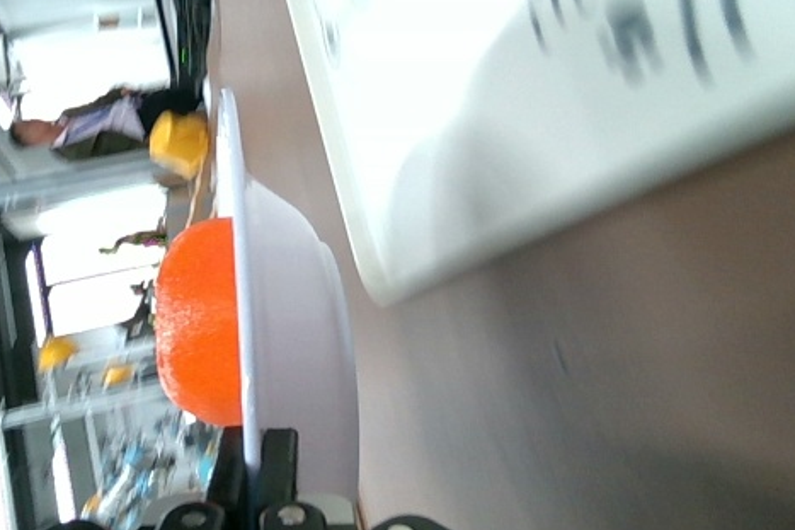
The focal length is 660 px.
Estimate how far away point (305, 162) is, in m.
0.59
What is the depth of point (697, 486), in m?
0.19
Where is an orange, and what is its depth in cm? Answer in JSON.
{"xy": [194, 282], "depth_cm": 20.4}
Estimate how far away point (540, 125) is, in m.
0.22
